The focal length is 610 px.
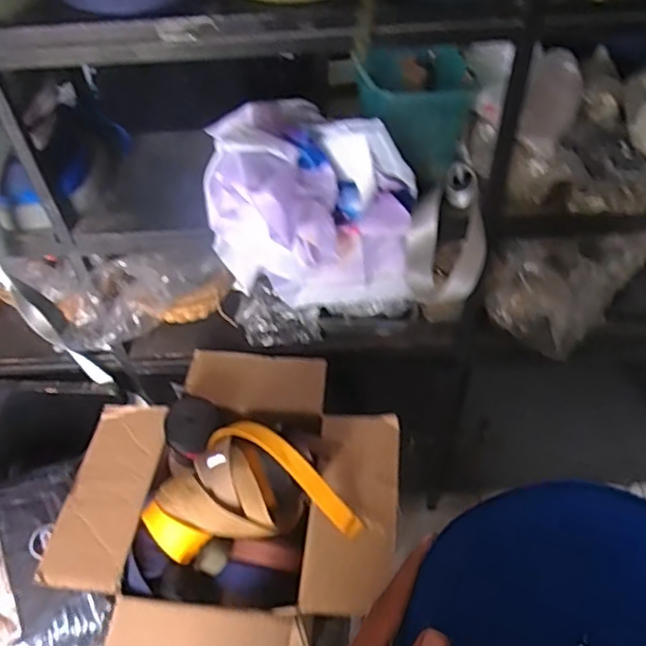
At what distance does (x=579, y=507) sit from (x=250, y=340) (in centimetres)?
72.9

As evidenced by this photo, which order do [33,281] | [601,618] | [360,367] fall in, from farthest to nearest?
[360,367] → [33,281] → [601,618]

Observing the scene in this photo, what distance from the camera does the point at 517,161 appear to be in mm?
774

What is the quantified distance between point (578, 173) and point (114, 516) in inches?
28.95

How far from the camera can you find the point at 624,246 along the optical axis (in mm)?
894

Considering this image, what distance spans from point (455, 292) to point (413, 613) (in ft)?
1.72

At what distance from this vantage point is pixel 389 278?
0.85m

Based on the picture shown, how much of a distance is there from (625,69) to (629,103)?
9.6 cm

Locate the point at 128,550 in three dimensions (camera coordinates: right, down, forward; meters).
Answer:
(-0.246, 0.288, 0.776)

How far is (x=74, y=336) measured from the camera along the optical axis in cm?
100.1

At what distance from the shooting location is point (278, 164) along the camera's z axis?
0.74 meters

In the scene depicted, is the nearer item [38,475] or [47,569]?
[47,569]

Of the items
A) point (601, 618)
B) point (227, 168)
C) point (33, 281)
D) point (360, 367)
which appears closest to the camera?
point (601, 618)

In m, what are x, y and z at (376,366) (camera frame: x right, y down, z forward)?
(0.107, 0.086, 1.224)

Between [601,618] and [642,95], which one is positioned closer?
[601,618]

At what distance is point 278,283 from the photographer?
86.0cm

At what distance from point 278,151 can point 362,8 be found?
8.00 inches

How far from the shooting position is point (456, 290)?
0.79m

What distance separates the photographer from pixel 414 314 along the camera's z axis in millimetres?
992

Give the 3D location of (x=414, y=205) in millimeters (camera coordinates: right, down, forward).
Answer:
(118, -152, 794)

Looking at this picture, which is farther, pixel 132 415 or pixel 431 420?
pixel 431 420

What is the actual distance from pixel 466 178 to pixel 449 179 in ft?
0.08

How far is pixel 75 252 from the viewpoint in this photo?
0.84 meters
